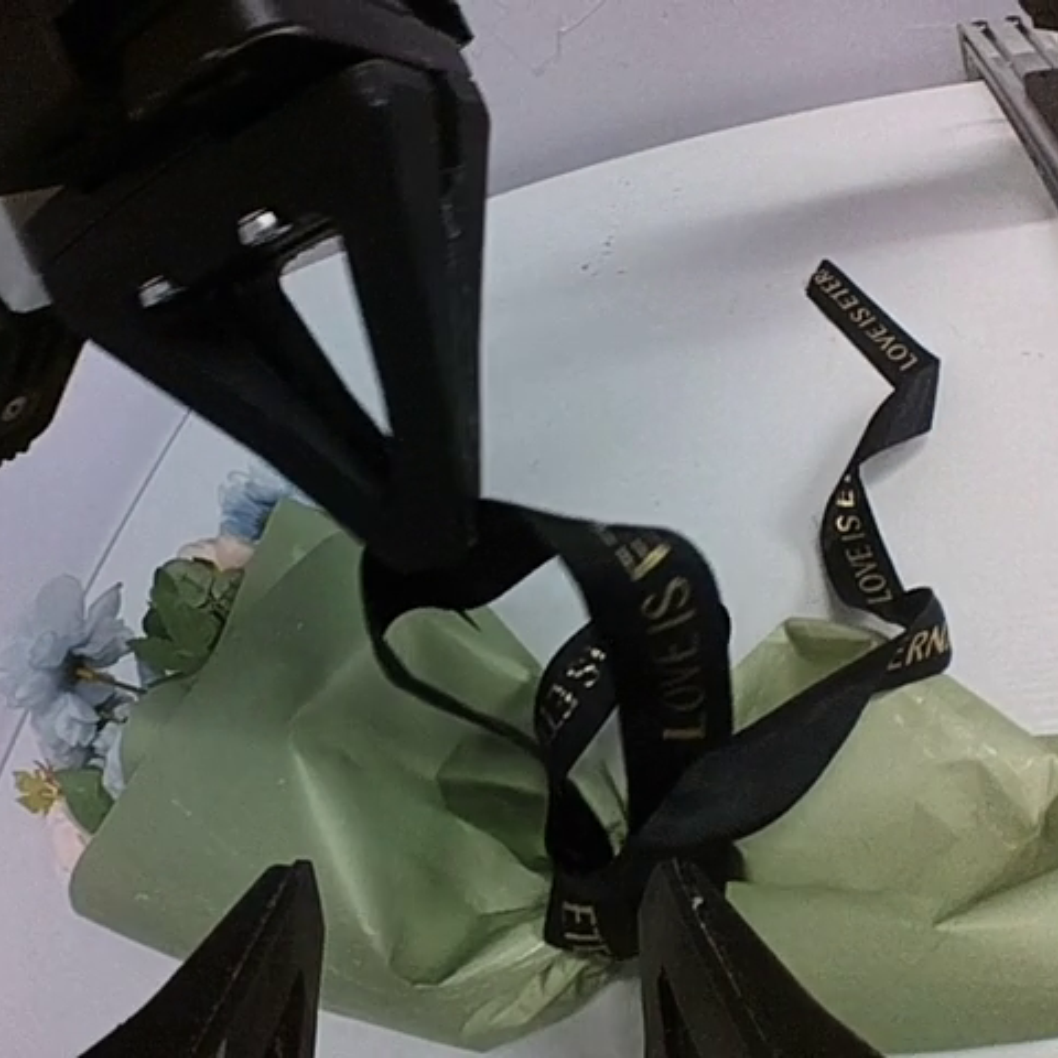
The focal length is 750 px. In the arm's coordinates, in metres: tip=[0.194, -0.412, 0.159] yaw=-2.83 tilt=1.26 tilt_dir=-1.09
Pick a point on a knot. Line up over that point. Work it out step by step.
Knot: pixel (627, 858)
Spot straight below the gripper: (725, 994)
Offset right in the picture: about -0.002 m
Offset up in the picture: about 0.025 m
Picture right, in the arm's axes = (cos(yaw), sin(yaw)) = (cos(-2.83), sin(-2.83)) = (-0.952, -0.307)
Picture up, in the arm's axes = (-sin(yaw), cos(yaw)) = (0.307, -0.952)
Move = offset right * picture right + offset up * picture up = -0.002 * (-0.952, -0.307) + 0.025 * (0.307, -0.952) = (0.010, -0.023) m
New position = tip + move = (0.194, -0.412) + (0.010, -0.023) = (0.204, -0.435) m
Distance to move = sqrt(0.010^2 + (-0.023)^2) = 0.025 m
Lined up before the move (within 0.02 m)? 0.025 >= 0.02, so no
